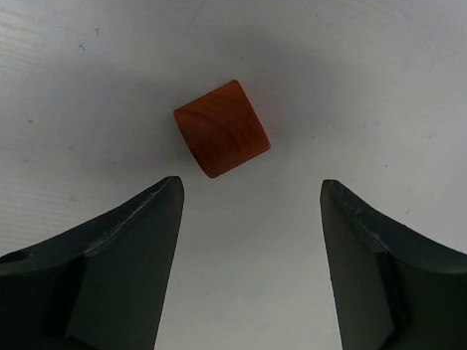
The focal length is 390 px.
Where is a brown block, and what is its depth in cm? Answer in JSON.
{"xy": [220, 125], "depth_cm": 15.4}
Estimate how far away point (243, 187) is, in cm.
18.9
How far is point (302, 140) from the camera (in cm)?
18.5
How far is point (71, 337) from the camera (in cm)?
6.8
